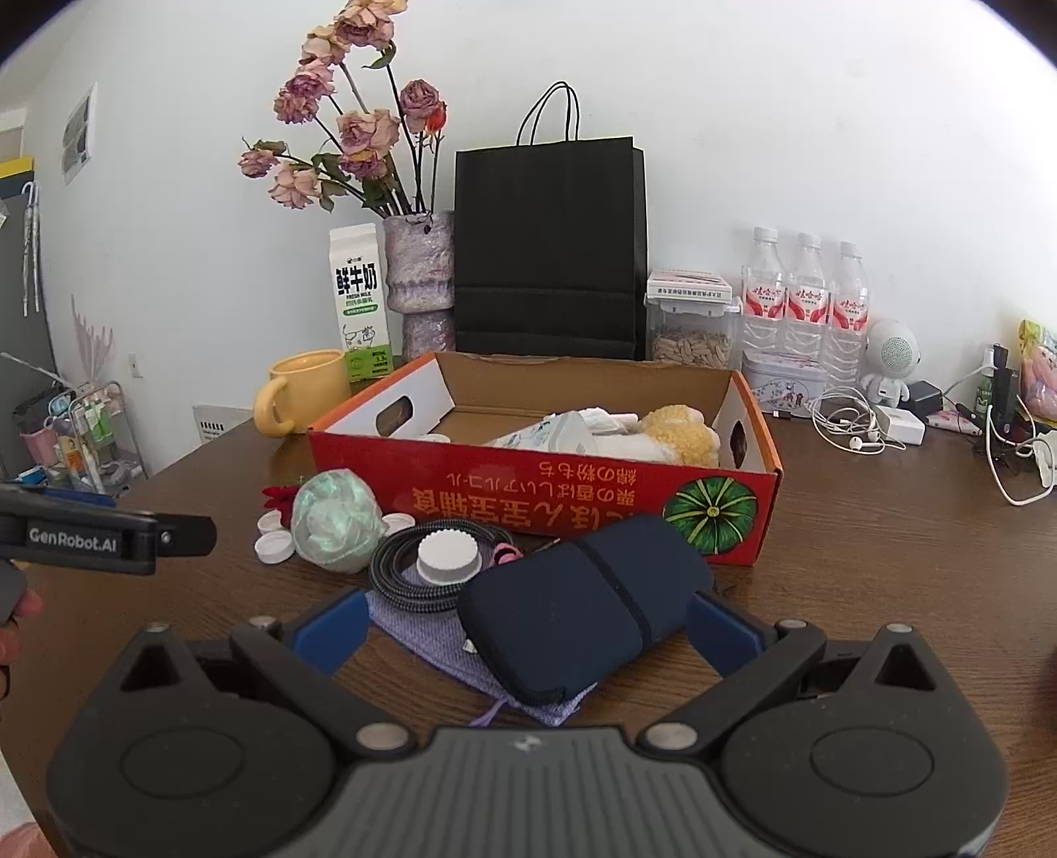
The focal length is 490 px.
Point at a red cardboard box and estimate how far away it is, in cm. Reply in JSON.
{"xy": [529, 488], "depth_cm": 30.9}
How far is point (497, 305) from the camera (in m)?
0.640
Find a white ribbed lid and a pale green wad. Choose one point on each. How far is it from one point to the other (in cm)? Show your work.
White ribbed lid: at (450, 558), depth ~ 28.9 cm
Pale green wad: at (337, 521), depth ~ 27.8 cm
Gap across the image ~ 7.0 cm
Depth gap = 28.9 - 27.8 = 1.1 cm
Straight-line distance = sqrt(gap across the image**2 + depth gap**2) = sqrt(7.0**2 + 1.1**2) = 7.1 cm
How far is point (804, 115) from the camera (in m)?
0.456
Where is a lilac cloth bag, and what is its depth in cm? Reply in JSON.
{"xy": [423, 633], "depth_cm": 25.2}
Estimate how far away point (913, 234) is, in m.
0.468
